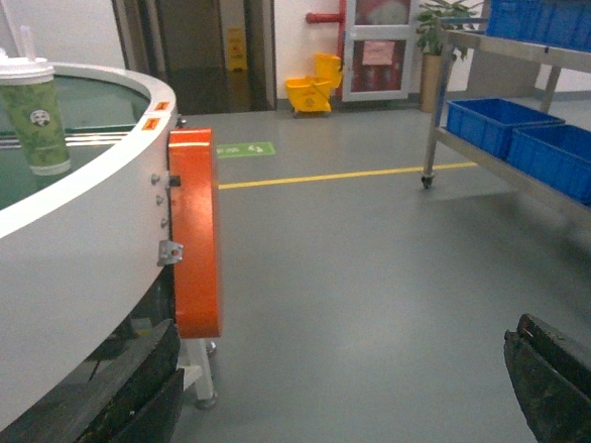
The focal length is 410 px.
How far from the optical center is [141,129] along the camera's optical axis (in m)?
0.831

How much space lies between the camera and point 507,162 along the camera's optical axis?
1873 millimetres

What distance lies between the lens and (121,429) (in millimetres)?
74

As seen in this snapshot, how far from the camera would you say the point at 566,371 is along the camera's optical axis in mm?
80

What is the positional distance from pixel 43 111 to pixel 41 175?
11.2 centimetres

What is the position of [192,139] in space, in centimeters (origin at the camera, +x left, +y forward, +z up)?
(21.5, 86.4, 17.1)

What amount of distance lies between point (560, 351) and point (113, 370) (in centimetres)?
8.8

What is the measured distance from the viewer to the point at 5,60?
66.0 cm

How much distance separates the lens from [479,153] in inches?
79.09

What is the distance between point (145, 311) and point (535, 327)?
84.6 cm

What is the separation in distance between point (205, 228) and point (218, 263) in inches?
4.55

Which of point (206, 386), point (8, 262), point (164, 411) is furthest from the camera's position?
point (206, 386)

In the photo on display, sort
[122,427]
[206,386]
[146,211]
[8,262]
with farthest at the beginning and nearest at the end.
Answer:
1. [206,386]
2. [146,211]
3. [8,262]
4. [122,427]

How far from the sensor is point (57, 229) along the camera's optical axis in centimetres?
53.7

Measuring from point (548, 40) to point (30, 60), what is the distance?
1.894 meters

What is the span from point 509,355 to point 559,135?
86.95 inches

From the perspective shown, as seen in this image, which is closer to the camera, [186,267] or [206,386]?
[186,267]

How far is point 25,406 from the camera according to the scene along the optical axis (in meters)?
0.513

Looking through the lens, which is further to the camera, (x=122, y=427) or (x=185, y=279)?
(x=185, y=279)

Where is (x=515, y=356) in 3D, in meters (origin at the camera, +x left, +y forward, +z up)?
(-0.059, 0.106, -0.036)

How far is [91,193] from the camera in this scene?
1.936 feet

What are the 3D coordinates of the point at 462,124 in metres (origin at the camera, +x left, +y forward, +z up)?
(-0.893, 2.156, 0.520)
